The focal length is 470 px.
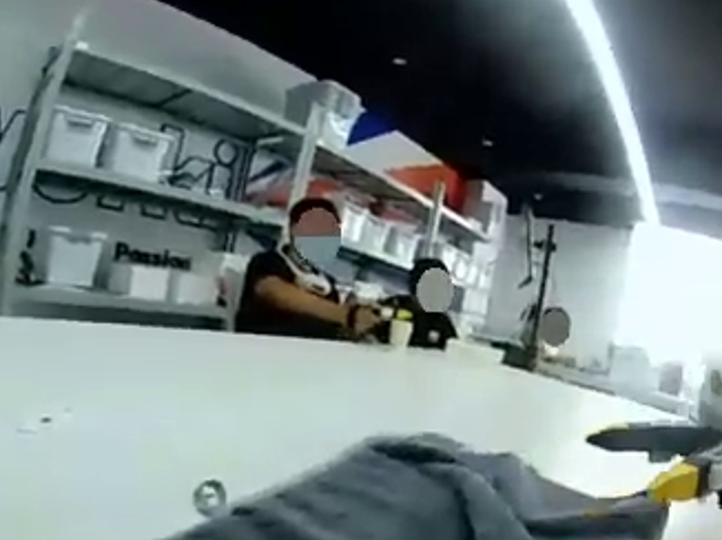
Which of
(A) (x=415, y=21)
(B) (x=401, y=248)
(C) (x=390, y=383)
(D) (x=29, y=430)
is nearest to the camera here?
(D) (x=29, y=430)

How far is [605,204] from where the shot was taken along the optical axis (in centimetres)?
568.6

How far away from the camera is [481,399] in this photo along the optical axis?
92.5cm

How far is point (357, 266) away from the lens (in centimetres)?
421.5

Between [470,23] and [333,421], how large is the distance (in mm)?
3010

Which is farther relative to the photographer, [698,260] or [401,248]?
[698,260]

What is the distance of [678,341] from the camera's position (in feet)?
15.879

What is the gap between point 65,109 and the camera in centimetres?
165.3

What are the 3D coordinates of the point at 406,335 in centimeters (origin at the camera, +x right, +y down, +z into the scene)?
(15.5, 22.0, 158.7)

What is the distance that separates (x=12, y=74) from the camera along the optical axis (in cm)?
187.0

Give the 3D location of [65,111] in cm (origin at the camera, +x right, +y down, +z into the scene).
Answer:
(-122.6, -75.1, 165.4)

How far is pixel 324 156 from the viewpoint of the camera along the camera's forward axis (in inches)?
122.69

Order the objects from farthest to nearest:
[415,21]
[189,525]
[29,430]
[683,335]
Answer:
[683,335]
[415,21]
[29,430]
[189,525]

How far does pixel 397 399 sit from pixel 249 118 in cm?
228.2

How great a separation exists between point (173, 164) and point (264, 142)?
25.91 inches

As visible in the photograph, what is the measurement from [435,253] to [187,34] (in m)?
2.645

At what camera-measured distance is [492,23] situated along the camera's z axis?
8.938 feet

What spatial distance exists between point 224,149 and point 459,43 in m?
1.799

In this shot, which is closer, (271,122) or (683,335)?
(271,122)

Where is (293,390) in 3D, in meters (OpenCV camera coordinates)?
(-0.099, 0.175, 0.664)

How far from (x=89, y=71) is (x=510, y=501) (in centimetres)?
247.5

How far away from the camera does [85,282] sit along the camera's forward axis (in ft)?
6.491

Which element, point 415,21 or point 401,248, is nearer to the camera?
point 415,21
